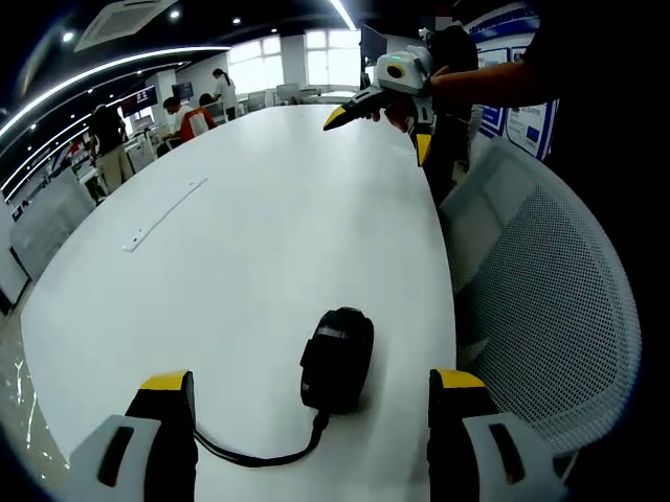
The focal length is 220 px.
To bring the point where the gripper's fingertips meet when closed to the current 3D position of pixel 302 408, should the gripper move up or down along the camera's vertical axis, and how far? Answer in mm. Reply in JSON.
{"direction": "down", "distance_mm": 80}

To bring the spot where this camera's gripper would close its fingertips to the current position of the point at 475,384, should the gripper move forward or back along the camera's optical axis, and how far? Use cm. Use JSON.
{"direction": "back", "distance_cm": 4.3}

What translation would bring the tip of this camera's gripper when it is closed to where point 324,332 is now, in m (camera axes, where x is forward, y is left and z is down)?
(0.031, 0.003, -0.012)

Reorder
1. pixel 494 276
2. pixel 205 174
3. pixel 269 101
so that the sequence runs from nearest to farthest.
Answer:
1. pixel 494 276
2. pixel 205 174
3. pixel 269 101

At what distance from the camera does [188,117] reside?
214.0cm

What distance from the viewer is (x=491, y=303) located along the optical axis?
21.3 centimetres

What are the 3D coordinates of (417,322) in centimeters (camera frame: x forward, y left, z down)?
(23.8, -11.1, 6.9)

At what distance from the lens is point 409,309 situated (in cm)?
25.1

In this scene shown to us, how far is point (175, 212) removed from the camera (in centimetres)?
42.0

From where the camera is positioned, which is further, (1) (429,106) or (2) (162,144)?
(2) (162,144)

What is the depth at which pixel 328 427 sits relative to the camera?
0.549ft

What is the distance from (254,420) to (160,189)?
68.0 centimetres

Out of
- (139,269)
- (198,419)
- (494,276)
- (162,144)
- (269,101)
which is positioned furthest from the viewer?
(269,101)

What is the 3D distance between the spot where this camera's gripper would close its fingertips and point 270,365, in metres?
0.121

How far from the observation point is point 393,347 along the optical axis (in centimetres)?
22.0

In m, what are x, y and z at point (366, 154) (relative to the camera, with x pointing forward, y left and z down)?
(0.594, -0.131, -0.326)

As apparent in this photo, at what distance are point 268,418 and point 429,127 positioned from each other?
1.303ft

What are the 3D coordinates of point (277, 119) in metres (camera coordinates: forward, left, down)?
(1.041, 0.252, -0.811)

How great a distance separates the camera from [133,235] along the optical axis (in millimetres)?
378

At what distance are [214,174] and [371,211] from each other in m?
0.456

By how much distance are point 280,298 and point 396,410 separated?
7.28 inches

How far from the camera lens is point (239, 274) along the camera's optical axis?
0.295 m

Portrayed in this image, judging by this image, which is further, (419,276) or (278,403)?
(419,276)

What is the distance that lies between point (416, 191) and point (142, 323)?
0.562 metres

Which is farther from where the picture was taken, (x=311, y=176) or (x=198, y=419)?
(x=311, y=176)

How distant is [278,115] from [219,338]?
137.5 cm

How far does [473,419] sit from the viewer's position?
0.474ft
